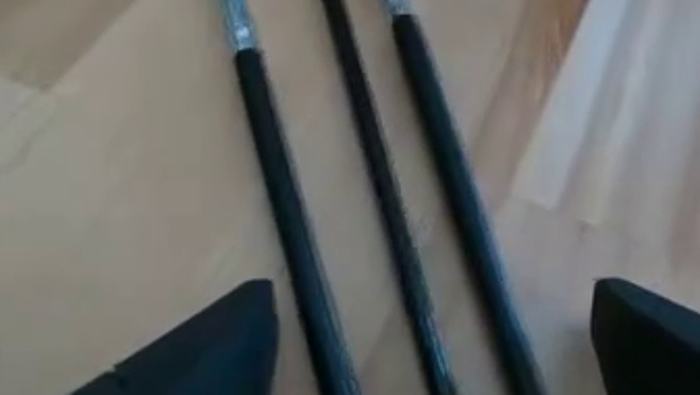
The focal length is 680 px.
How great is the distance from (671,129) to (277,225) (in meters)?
0.083

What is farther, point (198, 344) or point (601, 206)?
point (601, 206)

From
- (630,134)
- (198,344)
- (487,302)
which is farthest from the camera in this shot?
(630,134)

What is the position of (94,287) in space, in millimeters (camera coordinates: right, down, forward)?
(-44, 16, 118)

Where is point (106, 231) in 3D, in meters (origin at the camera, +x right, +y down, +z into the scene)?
(-0.044, 0.006, 0.124)

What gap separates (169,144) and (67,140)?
0.020 meters

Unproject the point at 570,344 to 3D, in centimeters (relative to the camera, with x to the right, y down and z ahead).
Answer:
(3.7, 2.5, 11.2)

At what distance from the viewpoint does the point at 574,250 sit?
0.121 metres

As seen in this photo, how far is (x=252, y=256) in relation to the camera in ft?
0.398

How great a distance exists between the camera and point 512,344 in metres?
0.109

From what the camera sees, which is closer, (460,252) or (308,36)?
(460,252)

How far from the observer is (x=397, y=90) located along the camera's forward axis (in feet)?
0.465

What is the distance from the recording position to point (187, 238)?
123mm

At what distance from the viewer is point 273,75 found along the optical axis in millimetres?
144

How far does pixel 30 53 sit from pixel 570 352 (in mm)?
126

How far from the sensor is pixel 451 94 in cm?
14.1

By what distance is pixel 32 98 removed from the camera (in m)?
0.141

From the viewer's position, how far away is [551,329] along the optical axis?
0.113 meters

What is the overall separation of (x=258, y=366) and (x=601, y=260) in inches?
2.55

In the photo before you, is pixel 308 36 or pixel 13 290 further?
pixel 308 36

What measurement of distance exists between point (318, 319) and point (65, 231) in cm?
5.0

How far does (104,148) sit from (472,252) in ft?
0.243

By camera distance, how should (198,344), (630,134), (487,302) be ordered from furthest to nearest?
(630,134)
(487,302)
(198,344)
